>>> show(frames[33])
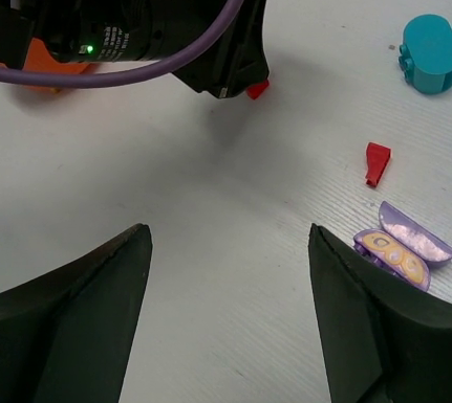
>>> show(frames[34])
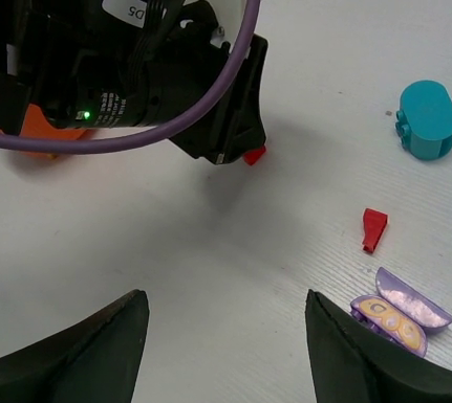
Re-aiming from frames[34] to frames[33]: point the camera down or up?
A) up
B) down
B
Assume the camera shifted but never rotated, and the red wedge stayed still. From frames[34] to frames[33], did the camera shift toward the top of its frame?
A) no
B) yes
A
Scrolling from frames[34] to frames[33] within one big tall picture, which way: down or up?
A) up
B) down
B
